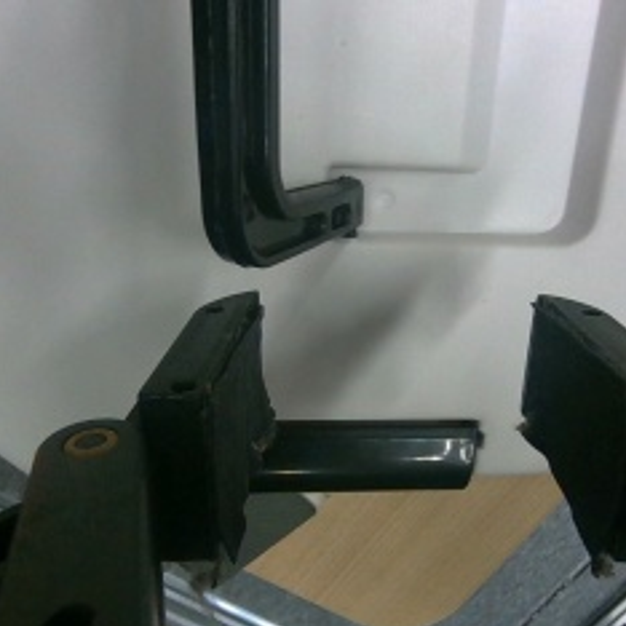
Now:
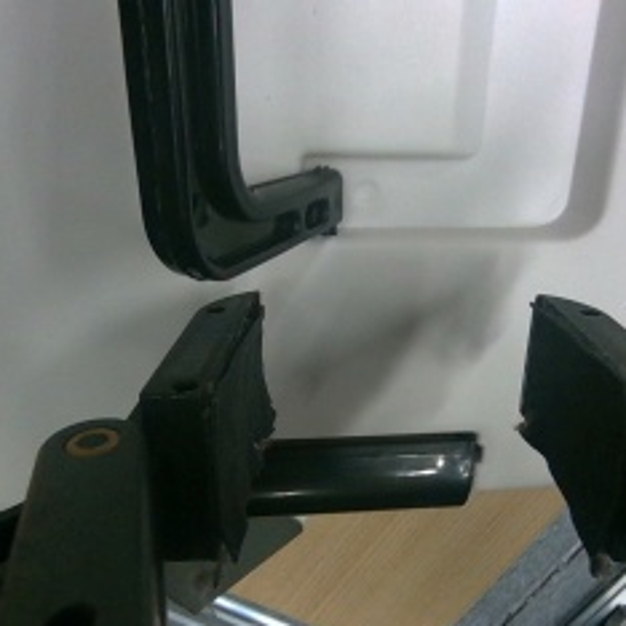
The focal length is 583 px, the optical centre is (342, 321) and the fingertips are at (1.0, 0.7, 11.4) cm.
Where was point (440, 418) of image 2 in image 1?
[444, 405]
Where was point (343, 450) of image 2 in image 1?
[351, 433]
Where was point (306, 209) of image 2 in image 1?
[331, 212]
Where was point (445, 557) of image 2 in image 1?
[449, 543]
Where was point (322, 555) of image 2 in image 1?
[334, 537]
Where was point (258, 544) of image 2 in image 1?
[274, 523]
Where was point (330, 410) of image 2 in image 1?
[341, 394]
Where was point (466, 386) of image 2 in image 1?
[469, 376]
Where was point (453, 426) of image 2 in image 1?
[456, 413]
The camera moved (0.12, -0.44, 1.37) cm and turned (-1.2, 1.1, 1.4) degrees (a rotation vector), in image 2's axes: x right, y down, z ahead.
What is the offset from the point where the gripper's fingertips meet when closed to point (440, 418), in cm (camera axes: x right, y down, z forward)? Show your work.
Match in image 1: (444, 405)
Lens distortion: small
Without the rotation = (444, 405) rotated by (1.2, -1.1, -1.4) degrees = (434, 390)
Shift in y = 390 - 418 = -28 px
Pixels from centre = 390 - 321 = 69 px
Depth = (focal length * move down - pixels from centre * move ahead) / shift = (583 * (-0.44) - 69 * 1.37) / (-28) = (-256.52 - 94.53) / (-28) = -351.05 / (-28) = 12.5 cm
Right of the camera = (x - centre x) * depth / focal length = (440 - 342) * 12.5 / 583 = 2.1 cm
Down from the camera = (y - centre y) * depth / focal length = (418 - 321) * 12.5 / 583 = 2.1 cm
From the fingertips = (right, down, depth) - fingertips = (2.1, 2.1, 12.5) - (1.0, 0.7, 11.4) = (1.1, 1.4, 1.1) cm
Between the fingers? maybe
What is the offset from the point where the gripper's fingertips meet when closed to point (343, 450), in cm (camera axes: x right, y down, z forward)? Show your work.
Match in image 1: (351, 433)
Lens distortion: small
Without the rotation = (351, 433) rotated by (1.2, -1.1, -1.4) degrees = (342, 420)
Shift in y = 420 - 450 = -30 px
Pixels from centre = 420 - 321 = 99 px
Depth = (focal length * move down - pixels from centre * move ahead) / shift = (583 * (-0.44) - 99 * 1.37) / (-30) = (-256.52 - 135.63) / (-30) = -392.15 / (-30) = 13.1 cm
Right of the camera = (x - centre x) * depth / focal length = (343 - 342) * 13.1 / 583 = 0.0 cm
Down from the camera = (y - centre y) * depth / focal length = (450 - 321) * 13.1 / 583 = 2.9 cm
From the fingertips = (right, down, depth) - fingertips = (0.0, 2.9, 13.1) - (1.0, 0.7, 11.4) = (-1.0, 2.2, 1.7) cm
Between the fingers? no
